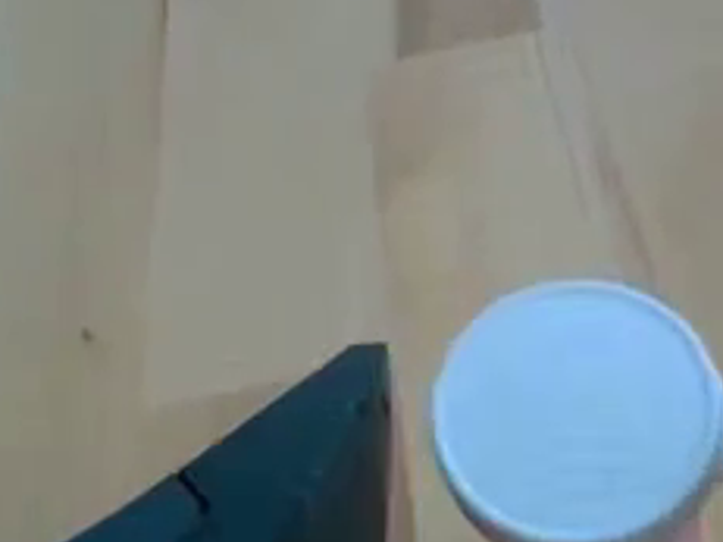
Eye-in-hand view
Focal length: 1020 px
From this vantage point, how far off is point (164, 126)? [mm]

217mm

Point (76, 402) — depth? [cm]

18.3cm

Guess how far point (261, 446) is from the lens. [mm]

81mm

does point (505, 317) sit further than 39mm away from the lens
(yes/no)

yes

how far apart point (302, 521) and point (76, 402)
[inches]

4.7in

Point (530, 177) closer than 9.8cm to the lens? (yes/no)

no

